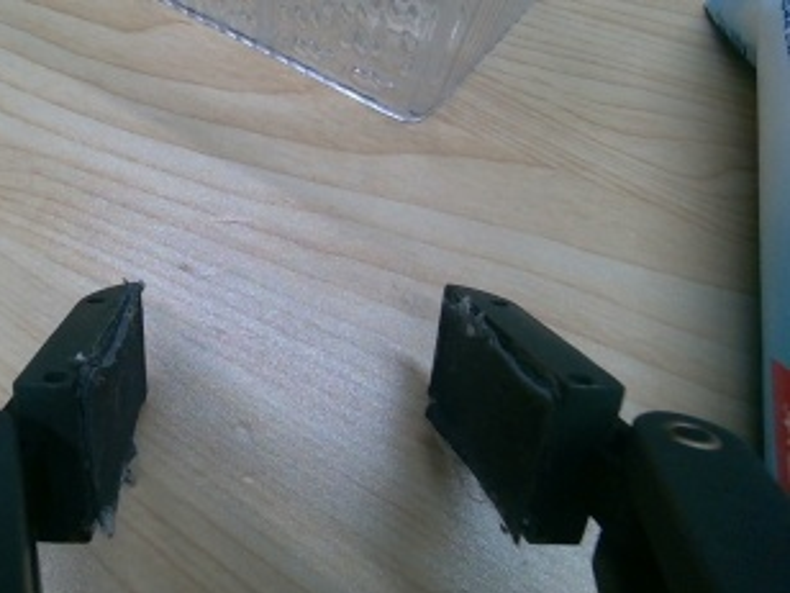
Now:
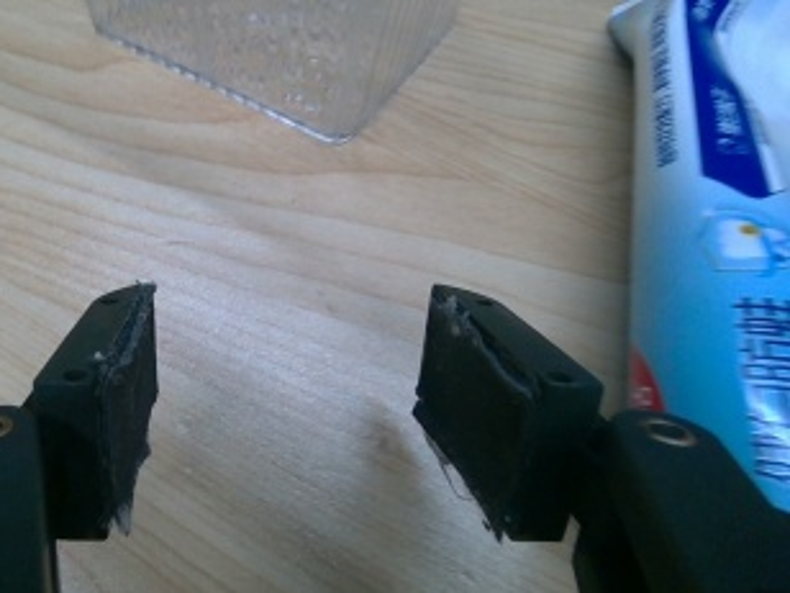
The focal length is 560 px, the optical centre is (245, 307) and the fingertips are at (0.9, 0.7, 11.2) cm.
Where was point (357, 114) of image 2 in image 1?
[435, 93]
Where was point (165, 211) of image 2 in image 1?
[221, 187]
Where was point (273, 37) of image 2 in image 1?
[345, 6]
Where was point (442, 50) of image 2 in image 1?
[522, 27]
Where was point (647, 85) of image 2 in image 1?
[780, 77]
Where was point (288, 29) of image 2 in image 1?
out of view
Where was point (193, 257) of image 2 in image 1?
[252, 239]
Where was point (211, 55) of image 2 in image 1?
[273, 21]
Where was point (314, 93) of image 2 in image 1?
[386, 68]
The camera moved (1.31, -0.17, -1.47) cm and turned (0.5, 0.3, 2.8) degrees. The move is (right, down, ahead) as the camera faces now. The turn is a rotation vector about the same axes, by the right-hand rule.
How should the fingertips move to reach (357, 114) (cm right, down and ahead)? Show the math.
Same point in image 1: (435, 93)
Lens distortion: small
Without the rotation = (435, 93) rotated by (-0.5, -0.3, -2.8) degrees = (421, 90)
Parallax in x = 421 - 357 = 64 px
Pixels from centre = 421 - 245 = 176 px
Depth = (focal length × move right - pixels from centre × move ahead) / parallax = (560 × 1.31 - 176 × (-1.47)) / 64 = (733.6 - (-258.72)) / 64 = 992.32 / 64 = 15.5 cm
Right of the camera = (x - centre x) × depth / focal length = (357 - 245) × 15.5 / 560 = 3.1 cm
Down from the camera = (y - centre y) × depth / focal length = (114 - 307) × 15.5 / 560 = -5.3 cm
Offset = (right, down, depth) - fingertips = (3.1, -5.3, 15.5) - (0.9, 0.7, 11.2) = (2.2, -6.0, 4.3) cm
Between the fingers? no
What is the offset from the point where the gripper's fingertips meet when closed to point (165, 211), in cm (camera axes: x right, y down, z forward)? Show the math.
Same point in image 1: (221, 187)
Lens distortion: small
Without the rotation = (221, 187) rotated by (-0.5, -0.3, -2.8) degrees = (212, 193)
Parallax in x = 212 - 165 = 47 px
Pixels from centre = 212 - 245 = -33 px
Depth = (focal length × move right - pixels from centre × move ahead) / parallax = (560 × 1.31 - (-33) × (-1.47)) / 47 = (733.6 - 48.51) / 47 = 685.09 / 47 = 14.6 cm
Right of the camera = (x - centre x) × depth / focal length = (165 - 245) × 14.6 / 560 = -2.1 cm
Down from the camera = (y - centre y) × depth / focal length = (211 - 307) × 14.6 / 560 = -2.5 cm
Offset = (right, down, depth) - fingertips = (-2.1, -2.5, 14.6) - (0.9, 0.7, 11.2) = (-3.0, -3.2, 3.4) cm
Between the fingers? no
